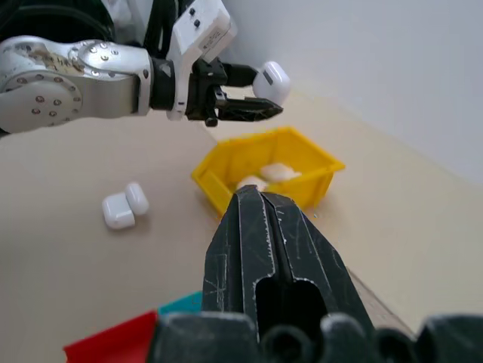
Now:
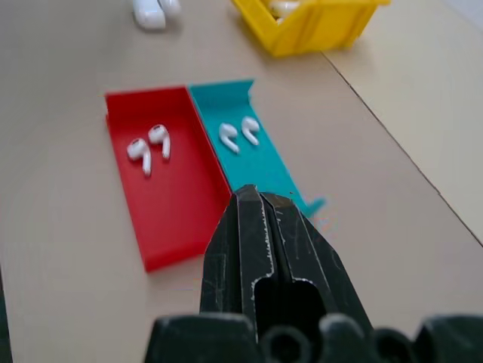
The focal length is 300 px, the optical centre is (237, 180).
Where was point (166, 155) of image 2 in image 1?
out of view
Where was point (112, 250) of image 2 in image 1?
out of view
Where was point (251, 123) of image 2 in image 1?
hidden
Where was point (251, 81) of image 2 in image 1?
hidden
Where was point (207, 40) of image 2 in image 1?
[178, 226]
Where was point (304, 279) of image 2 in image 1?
on the gripper
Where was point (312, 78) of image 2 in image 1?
hidden
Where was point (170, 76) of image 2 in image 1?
[141, 280]
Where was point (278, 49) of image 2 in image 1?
hidden
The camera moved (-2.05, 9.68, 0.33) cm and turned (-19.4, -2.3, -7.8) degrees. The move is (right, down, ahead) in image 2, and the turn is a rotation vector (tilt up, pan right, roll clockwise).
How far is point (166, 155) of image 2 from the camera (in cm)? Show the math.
Same point in image 1: out of view, so can't triangulate
Depth ≈ 26.4 cm
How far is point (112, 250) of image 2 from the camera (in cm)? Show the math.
Same point in image 1: out of view, so can't triangulate
Depth ≈ 21.7 cm
